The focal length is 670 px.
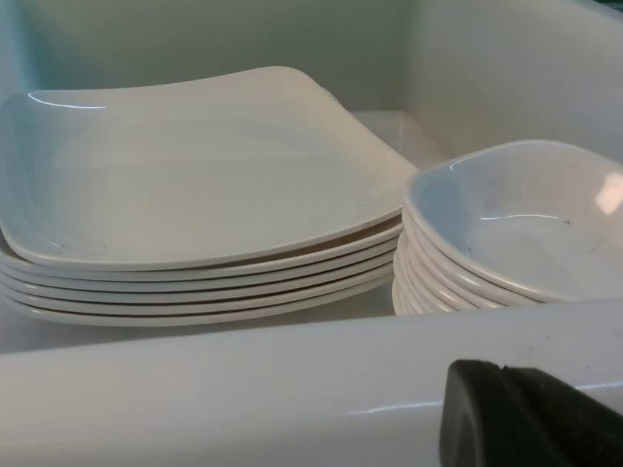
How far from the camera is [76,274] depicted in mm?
303

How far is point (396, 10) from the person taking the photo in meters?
0.583

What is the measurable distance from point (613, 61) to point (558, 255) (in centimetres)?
13.4

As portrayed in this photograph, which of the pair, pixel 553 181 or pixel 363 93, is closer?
pixel 553 181

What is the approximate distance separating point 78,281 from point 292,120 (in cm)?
21.6

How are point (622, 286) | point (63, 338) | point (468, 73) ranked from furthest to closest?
point (468, 73), point (63, 338), point (622, 286)

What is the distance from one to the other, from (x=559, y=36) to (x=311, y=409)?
36.4 centimetres

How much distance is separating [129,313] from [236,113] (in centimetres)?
20.5

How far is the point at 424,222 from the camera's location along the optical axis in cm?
28.2

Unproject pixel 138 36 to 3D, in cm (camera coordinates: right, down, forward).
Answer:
(-14.4, -16.5, 55.0)

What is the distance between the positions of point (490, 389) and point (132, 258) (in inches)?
9.74

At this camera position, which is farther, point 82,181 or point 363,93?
point 363,93

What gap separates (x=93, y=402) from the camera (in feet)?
0.399

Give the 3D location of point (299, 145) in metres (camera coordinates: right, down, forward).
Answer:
(-0.008, -0.059, 0.446)

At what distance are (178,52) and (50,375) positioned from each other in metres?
0.478

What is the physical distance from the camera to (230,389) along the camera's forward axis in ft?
0.417

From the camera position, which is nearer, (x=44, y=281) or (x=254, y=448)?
(x=254, y=448)

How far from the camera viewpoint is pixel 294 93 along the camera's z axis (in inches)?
19.19

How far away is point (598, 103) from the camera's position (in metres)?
0.387

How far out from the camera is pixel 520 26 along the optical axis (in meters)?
0.459

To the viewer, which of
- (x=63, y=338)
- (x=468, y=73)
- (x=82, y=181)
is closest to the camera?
(x=63, y=338)

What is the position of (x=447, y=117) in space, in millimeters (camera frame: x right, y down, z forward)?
(110, -94, 558)

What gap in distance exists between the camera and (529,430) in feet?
0.264
